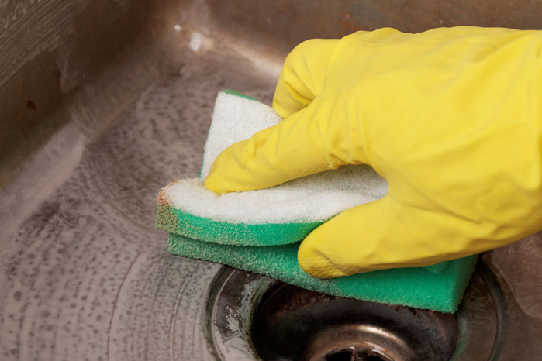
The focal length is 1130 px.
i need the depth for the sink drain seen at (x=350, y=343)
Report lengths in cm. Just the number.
46.9
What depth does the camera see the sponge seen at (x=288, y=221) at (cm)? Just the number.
42.1
